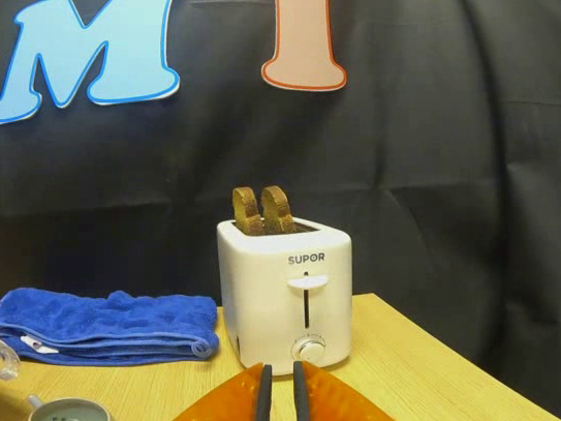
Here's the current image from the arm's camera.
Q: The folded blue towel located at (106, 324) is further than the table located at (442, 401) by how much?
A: 13.2cm
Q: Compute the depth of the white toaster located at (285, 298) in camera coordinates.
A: 28.9cm
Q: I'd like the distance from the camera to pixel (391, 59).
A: 56.6cm
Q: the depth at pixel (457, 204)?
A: 50.7cm
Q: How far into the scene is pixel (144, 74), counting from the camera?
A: 45.1cm
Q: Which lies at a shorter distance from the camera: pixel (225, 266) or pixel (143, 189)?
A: pixel (225, 266)
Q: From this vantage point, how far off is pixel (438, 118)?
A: 52.5cm
